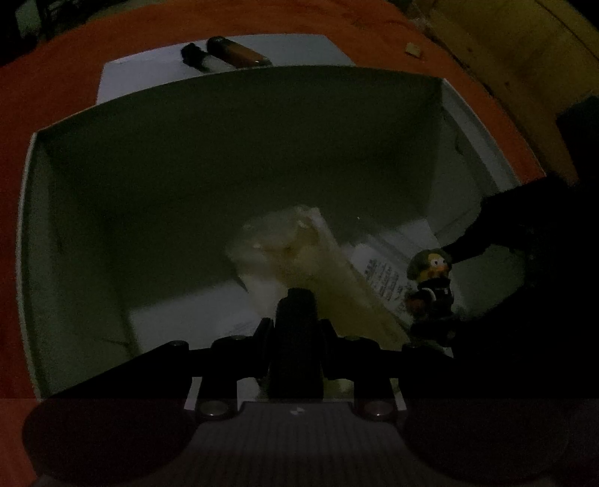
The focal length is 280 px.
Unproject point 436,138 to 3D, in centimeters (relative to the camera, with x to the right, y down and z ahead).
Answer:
(15.2, -14.1, 25.8)

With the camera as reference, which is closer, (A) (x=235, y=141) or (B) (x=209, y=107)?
(B) (x=209, y=107)

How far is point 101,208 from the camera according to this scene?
212 mm

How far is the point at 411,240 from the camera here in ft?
1.001

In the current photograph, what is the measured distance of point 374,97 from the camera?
0.216 m

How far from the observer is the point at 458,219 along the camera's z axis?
0.272 m

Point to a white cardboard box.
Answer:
(45, 225)

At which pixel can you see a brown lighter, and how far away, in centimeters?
(240,53), 26.7 centimeters

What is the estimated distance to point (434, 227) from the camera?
31.0 cm

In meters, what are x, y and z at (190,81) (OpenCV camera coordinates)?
(-0.066, -0.115, 0.138)

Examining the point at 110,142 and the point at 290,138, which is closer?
the point at 110,142

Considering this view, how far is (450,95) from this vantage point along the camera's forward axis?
8.26 inches

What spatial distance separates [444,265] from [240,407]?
0.200 metres

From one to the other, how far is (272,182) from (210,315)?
0.153m

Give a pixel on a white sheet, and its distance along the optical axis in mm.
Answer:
[150, 71], 270 mm

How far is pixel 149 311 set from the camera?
0.741 ft

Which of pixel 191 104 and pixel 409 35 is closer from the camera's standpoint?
pixel 191 104

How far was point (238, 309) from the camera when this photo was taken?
0.243 meters

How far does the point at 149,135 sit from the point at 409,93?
0.233m

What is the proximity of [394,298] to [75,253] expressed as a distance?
0.931 feet
